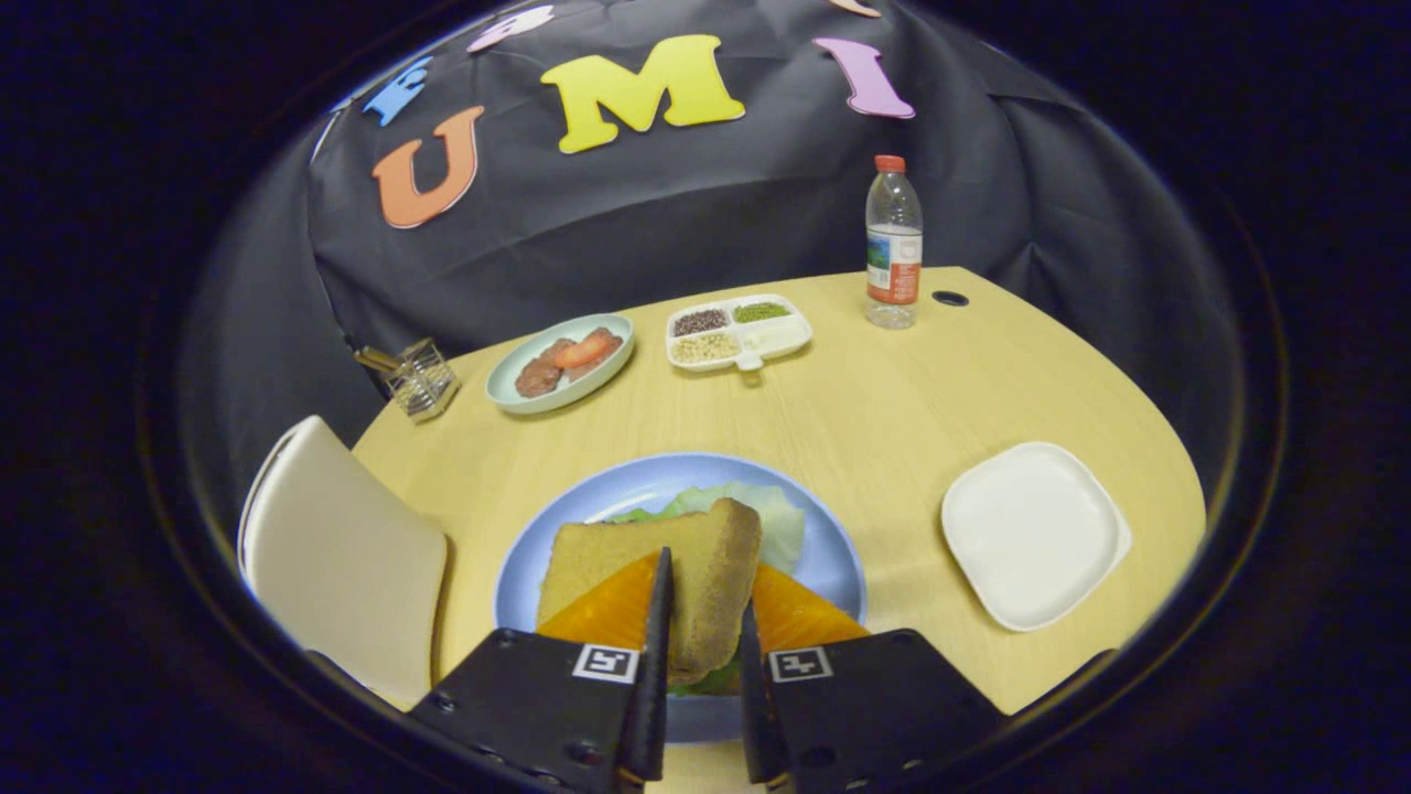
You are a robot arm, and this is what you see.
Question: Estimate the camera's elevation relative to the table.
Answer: 19.7 centimetres.

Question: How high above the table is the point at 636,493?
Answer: 1.5 centimetres.

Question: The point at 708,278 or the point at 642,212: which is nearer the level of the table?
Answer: The point at 708,278.

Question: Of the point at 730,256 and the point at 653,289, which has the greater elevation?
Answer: The point at 730,256.

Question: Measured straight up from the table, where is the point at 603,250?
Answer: 11.1 centimetres.

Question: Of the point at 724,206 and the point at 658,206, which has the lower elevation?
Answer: The point at 724,206.

